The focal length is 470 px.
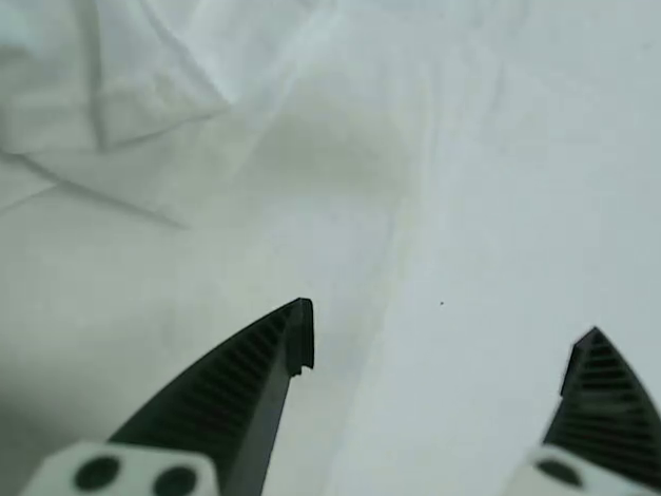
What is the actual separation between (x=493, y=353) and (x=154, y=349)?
5.19 inches

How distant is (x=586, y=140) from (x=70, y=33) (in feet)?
0.59

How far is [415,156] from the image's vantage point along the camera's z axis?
171 millimetres

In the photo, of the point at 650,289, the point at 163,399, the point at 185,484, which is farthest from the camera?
the point at 650,289

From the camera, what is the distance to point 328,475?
197 millimetres

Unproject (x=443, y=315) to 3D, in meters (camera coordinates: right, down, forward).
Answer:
(0.044, 0.026, 0.185)

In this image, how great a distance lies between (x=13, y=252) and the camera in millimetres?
168

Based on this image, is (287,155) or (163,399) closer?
(163,399)

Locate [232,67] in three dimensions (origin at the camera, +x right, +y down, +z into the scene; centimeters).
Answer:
(-3.3, -6.0, 15.9)

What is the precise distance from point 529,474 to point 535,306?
0.419ft

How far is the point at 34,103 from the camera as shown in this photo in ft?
0.52

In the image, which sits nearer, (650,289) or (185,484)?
(185,484)

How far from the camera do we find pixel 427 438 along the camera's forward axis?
19.7 cm

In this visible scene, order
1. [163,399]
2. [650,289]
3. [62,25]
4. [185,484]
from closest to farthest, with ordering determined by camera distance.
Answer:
[185,484] < [163,399] < [62,25] < [650,289]

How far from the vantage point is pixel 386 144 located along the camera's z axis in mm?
169

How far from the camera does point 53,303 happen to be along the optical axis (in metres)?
0.17

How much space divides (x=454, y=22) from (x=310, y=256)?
0.312 ft

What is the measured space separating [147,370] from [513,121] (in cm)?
16.3

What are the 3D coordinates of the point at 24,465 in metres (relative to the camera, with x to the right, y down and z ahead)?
(-0.119, 0.085, 0.186)

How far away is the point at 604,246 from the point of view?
0.18 meters

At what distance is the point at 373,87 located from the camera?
0.538 feet

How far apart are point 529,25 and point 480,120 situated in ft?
0.12

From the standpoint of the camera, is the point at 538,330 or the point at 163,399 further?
the point at 538,330
